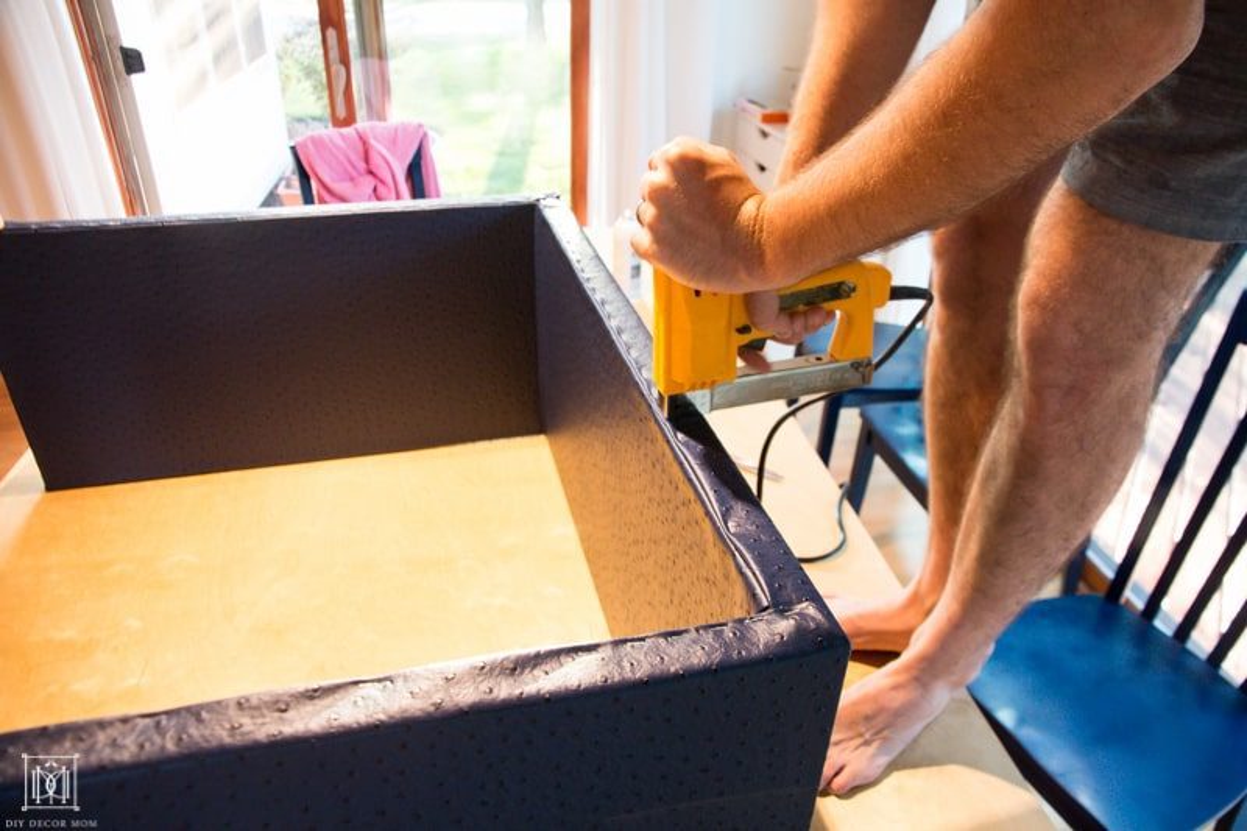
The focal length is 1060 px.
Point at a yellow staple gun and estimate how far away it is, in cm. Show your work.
Position in the image: (728, 326)
Endpoints: (653, 354), (872, 323)
Size in the image = sqrt((872 - 653)^2 + (354 - 323)^2) = 221 px
Physical size ≈ 21.0 cm
Distance from the camera = focal length * physical size / size in the image = 1060 * 21.0 / 221 = 100.7 cm
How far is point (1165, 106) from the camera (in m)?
0.988
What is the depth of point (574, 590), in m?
1.231
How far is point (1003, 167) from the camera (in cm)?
81.7
